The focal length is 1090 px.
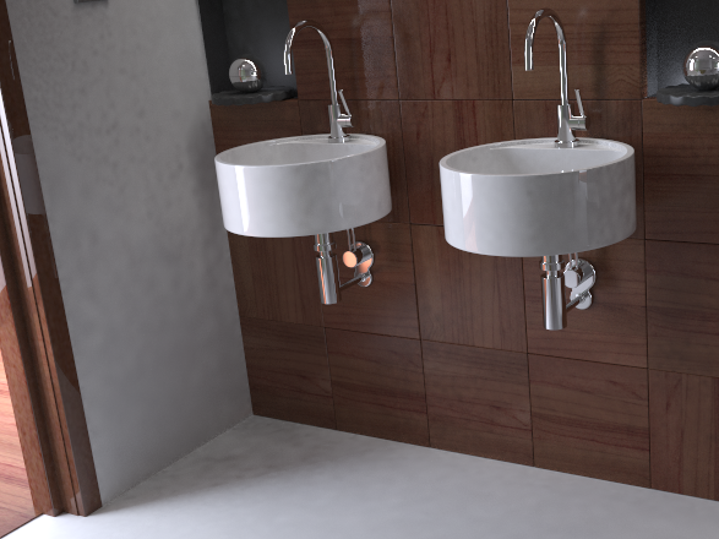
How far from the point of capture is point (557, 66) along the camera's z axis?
2440 mm

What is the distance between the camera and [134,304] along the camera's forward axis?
2.89 metres

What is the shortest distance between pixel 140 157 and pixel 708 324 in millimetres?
1492

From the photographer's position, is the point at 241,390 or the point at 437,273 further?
the point at 241,390

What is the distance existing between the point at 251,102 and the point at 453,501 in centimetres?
115

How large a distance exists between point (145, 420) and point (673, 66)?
1.64 m

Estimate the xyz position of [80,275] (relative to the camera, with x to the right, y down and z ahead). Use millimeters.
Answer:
(-687, 14, 2739)

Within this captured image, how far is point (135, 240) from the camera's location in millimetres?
2880

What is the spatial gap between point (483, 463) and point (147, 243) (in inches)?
41.7

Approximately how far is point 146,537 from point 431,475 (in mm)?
727

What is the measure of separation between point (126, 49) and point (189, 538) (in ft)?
4.03

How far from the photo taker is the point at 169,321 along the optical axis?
3006 millimetres

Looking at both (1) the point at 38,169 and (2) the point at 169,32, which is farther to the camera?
(2) the point at 169,32

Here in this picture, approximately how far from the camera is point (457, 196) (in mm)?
2228

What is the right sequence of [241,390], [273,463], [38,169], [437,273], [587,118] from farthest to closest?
[241,390] → [273,463] → [437,273] → [38,169] → [587,118]

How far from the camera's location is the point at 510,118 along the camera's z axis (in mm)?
2547

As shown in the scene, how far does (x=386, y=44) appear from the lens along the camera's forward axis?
268cm

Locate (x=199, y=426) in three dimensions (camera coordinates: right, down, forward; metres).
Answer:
(-0.46, 0.45, 3.13)

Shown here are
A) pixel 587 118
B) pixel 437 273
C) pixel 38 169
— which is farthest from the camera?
pixel 437 273

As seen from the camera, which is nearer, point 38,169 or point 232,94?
point 38,169

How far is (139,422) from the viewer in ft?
9.64

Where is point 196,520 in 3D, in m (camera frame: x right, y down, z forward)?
(-0.40, 0.62, 2.73)

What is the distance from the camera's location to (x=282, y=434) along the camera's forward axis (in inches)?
125
